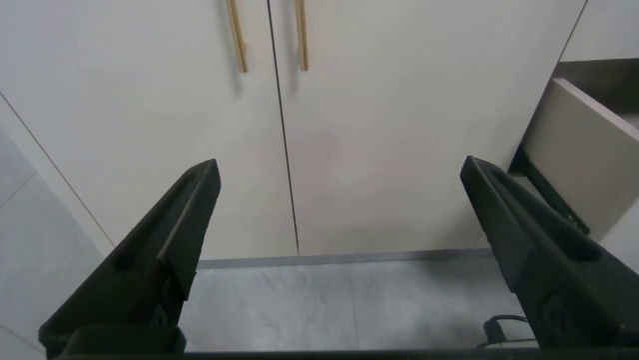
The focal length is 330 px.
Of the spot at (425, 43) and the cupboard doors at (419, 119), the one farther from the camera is the cupboard doors at (419, 119).
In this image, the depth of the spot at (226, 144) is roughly 20.6 inches.
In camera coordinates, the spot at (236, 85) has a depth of 17.9 inches.
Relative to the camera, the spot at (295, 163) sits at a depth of 21.9 inches.
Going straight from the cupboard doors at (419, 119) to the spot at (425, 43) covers 4.6 inches.
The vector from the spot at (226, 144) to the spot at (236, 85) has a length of 4.2 inches.
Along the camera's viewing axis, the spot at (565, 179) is 17.4 inches out.
